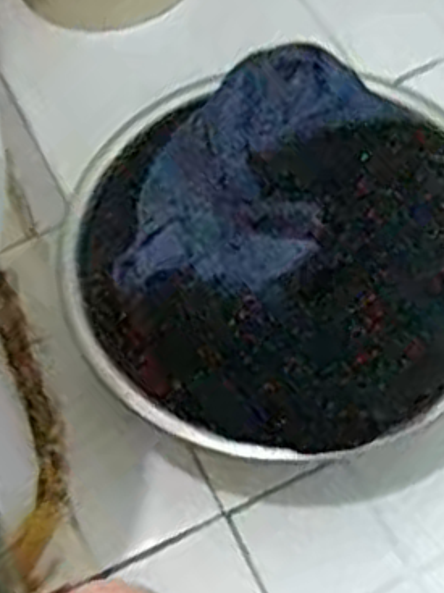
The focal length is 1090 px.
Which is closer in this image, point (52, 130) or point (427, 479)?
point (427, 479)

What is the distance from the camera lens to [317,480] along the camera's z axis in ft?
2.69

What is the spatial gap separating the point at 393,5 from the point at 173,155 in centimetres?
38.9

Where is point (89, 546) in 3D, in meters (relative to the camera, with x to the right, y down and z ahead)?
(-0.097, 0.183, 0.806)

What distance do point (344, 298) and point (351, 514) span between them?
0.18 m

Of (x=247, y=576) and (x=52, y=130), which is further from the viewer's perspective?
(x=52, y=130)

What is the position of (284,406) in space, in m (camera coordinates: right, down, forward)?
(0.043, 0.074, 0.746)

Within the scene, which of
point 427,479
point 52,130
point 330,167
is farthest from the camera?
point 52,130

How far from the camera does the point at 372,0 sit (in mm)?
1091

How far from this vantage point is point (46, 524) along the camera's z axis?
0.82m

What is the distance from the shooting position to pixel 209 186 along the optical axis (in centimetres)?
77.4

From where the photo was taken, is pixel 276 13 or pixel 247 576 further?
pixel 276 13

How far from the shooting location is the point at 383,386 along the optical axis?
74.7 cm

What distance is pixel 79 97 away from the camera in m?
1.03

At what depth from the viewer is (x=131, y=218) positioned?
0.82m

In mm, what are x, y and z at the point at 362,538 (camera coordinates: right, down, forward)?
(103, 177, 805)

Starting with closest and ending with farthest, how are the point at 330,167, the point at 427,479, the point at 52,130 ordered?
the point at 330,167, the point at 427,479, the point at 52,130

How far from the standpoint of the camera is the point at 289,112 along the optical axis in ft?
2.50

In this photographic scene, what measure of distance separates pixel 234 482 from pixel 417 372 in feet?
0.54

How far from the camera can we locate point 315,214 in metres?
0.73

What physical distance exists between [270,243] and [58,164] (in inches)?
14.93

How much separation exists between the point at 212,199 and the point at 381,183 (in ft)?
0.39

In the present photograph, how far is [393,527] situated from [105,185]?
0.34 meters
